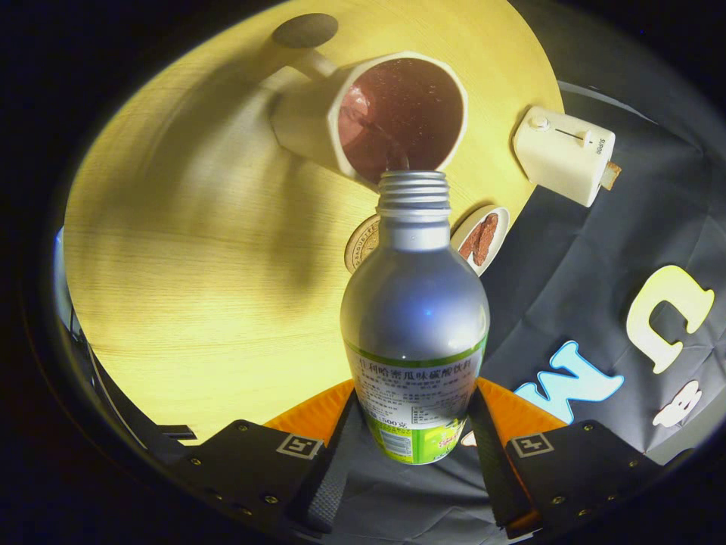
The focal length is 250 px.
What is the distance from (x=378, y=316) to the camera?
0.263 ft

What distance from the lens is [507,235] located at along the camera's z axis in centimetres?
61.2

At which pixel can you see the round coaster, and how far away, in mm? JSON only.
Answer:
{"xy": [362, 241], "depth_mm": 264}

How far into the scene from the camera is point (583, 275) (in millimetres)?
463

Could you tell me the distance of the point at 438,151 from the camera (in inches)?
5.12

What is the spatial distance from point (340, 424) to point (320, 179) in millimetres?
198

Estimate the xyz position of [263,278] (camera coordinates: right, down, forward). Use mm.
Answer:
(-94, 6, 219)

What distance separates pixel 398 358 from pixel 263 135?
0.603 feet

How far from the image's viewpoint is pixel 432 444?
0.10 m

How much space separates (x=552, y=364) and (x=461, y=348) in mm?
693

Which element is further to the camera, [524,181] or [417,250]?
[524,181]

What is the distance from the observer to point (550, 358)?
503mm

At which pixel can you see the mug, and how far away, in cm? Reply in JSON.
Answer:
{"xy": [394, 114], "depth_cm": 14.3}

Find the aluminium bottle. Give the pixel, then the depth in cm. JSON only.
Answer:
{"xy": [415, 303], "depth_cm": 7.6}

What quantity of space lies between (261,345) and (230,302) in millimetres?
80

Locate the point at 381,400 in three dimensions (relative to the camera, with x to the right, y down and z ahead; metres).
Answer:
(0.005, 0.062, 0.092)

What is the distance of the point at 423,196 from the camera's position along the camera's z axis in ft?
0.25

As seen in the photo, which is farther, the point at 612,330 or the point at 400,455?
the point at 612,330

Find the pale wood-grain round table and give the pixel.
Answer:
[175,265]

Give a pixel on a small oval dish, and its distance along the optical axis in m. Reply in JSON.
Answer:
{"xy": [482, 239], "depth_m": 0.434}

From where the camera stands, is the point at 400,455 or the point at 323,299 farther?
the point at 323,299

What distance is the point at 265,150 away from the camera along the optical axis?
6.01 inches
